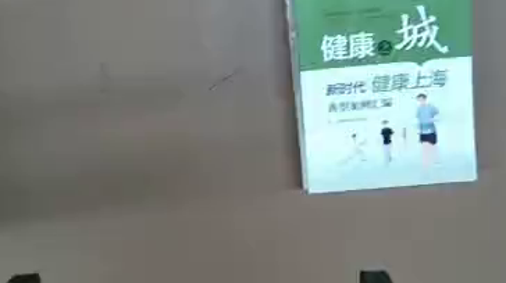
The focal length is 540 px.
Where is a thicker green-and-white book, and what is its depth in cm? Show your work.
Location: (382, 65)
Endpoints: (292, 75), (472, 61)
Apparent size = √((472 − 292)² + (75 − 61)²) = 181 px
True size ≈ 18.0 cm
Depth = focal length × true size ÷ apparent size = 540 × 18.0 ÷ 181 = 53.7 cm
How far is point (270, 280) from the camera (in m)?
0.604
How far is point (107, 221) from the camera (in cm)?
59.5
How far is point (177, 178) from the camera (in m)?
0.589
